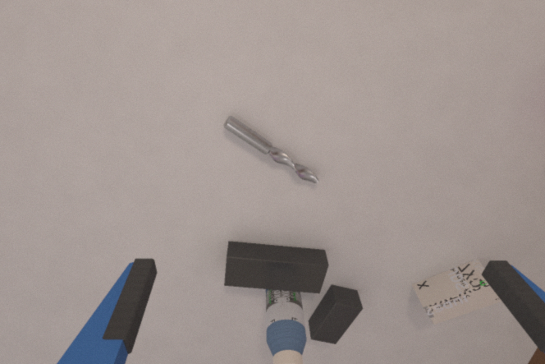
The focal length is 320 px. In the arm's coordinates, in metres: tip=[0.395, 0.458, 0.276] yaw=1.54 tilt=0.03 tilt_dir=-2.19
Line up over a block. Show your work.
Block: at (275, 267)
Going straight down, the gripper lands at: (285, 94)
Error right in the image ≈ 0.002 m
Error up in the image ≈ -0.180 m
Image right, in the arm's axes = (cos(yaw), sin(yaw)) = (cos(1.54), sin(1.54)) = (0.031, 1.000)
Image up, in the arm's axes = (-sin(yaw), cos(yaw)) = (-1.000, 0.031)
Move = error right × image right + error up × image up = 0.002 × (0.031, 1.000) + (-0.180) × (-1.000, 0.031) = (0.180, -0.004) m
Target = tip + move = (0.395, 0.458) + (0.180, -0.004) = (0.575, 0.454) m
Distance to move = √(0.180² + (-0.004)²) = 0.180 m
Lined up before the move (within 0.02 m)? 0.180 ≥ 0.02, so no
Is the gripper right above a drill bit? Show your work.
Drill bit: at (267, 148)
Going straight down, the gripper lands at: (285, 94)
Error right in the image ≈ -0.013 m
Error up in the image ≈ -0.045 m
Image right, in the arm's axes = (cos(yaw), sin(yaw)) = (cos(1.54), sin(1.54)) = (0.031, 1.000)
Image up, in the arm's axes = (-sin(yaw), cos(yaw)) = (-1.000, 0.031)
Move = error right × image right + error up × image up = -0.013 × (0.031, 1.000) + (-0.045) × (-1.000, 0.031) = (0.045, -0.014) m
Target = tip + move = (0.395, 0.458) + (0.045, -0.014) = (0.440, 0.444) m
Distance to move = √(0.045² + (-0.014)²) = 0.047 m
Lined up (within 0.02 m)? 0.047 ≥ 0.02, so no
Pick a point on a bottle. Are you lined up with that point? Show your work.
Bottle: at (286, 332)
Going straight down, the gripper lands at: (285, 94)
Error right in the image ≈ 0.013 m
Error up in the image ≈ -0.221 m
Image right, in the arm's axes = (cos(yaw), sin(yaw)) = (cos(1.54), sin(1.54)) = (0.031, 1.000)
Image up, in the arm's axes = (-sin(yaw), cos(yaw)) = (-1.000, 0.031)
Move = error right × image right + error up × image up = 0.013 × (0.031, 1.000) + (-0.221) × (-1.000, 0.031) = (0.221, 0.006) m
Target = tip + move = (0.395, 0.458) + (0.221, 0.006) = (0.616, 0.464) m
Distance to move = √(0.221² + 0.006²) = 0.221 m
Lined up (within 0.02 m)? 0.221 ≥ 0.02, so no
